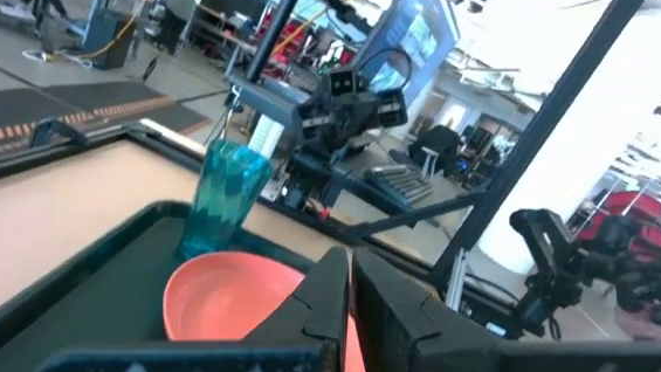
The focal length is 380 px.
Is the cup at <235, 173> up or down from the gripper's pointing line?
down

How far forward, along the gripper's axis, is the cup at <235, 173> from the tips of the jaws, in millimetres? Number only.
373

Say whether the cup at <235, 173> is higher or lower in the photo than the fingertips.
higher

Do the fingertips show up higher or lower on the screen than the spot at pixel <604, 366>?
higher

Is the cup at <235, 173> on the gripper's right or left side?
left

